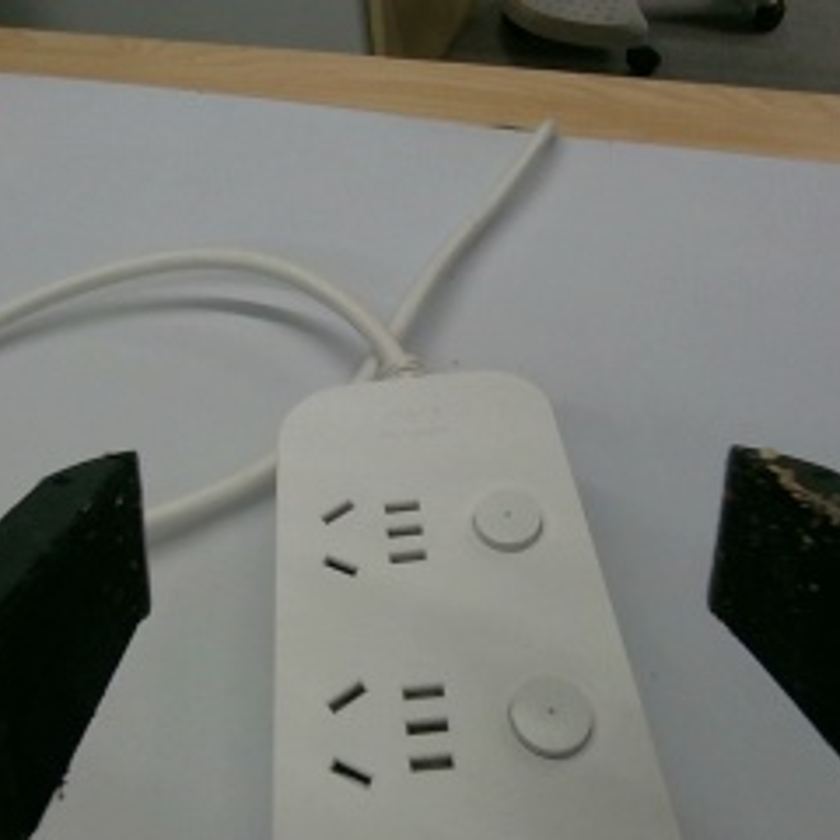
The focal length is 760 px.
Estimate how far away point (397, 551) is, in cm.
15.9
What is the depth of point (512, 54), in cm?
133.1
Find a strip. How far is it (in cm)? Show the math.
Location: (460, 701)
Edge pixels: (278, 605), (610, 605)
Apparent size = 610 - 278 = 332 px
Physical size ≈ 6.5 cm
Distance from the camera = focal length × physical size / apparent size = 760 × 6.5 / 332 = 14.9 cm
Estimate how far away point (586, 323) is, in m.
0.236
